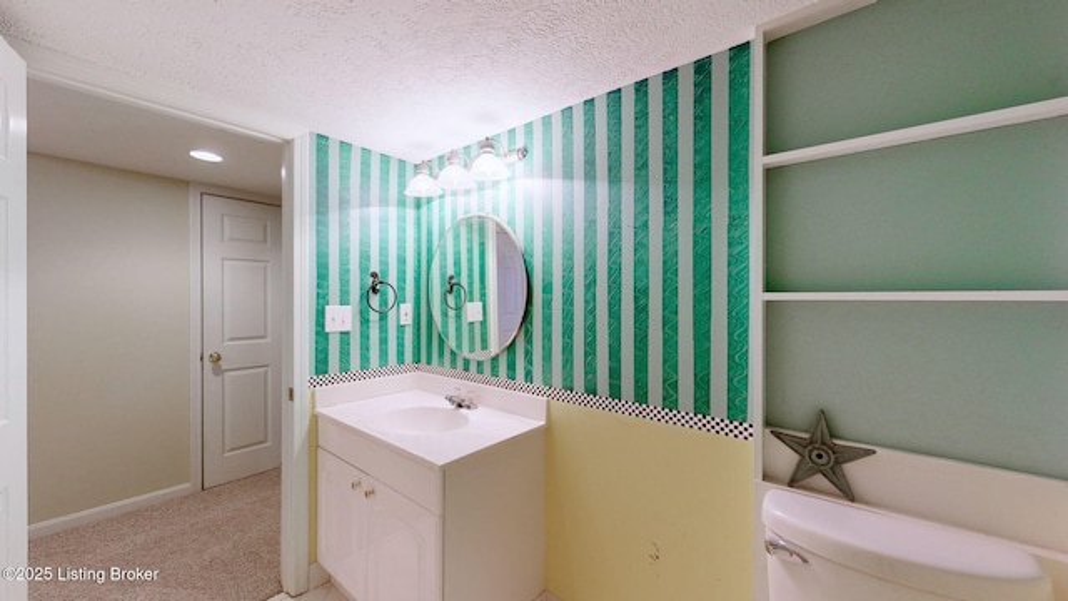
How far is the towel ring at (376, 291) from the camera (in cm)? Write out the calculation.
Opposite edges: (377, 271), (377, 314)
True size ≈ 21.4 cm
Size in the image = 314 − 271 = 43 px
Focal length ≈ 400 px
Distance from the camera = focal length × true size ÷ size in the image = 400 × 21.4 ÷ 43 = 199.1 cm
